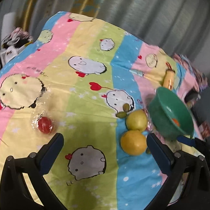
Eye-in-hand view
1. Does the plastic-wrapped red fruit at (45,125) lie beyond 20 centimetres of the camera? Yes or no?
No.
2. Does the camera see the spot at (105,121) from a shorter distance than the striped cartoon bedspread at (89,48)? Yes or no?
Yes.
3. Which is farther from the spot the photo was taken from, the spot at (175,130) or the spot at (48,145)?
The spot at (175,130).
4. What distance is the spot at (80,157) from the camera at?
15.8 centimetres.
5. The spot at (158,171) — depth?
17.6 centimetres.
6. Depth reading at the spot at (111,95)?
30.7 centimetres.
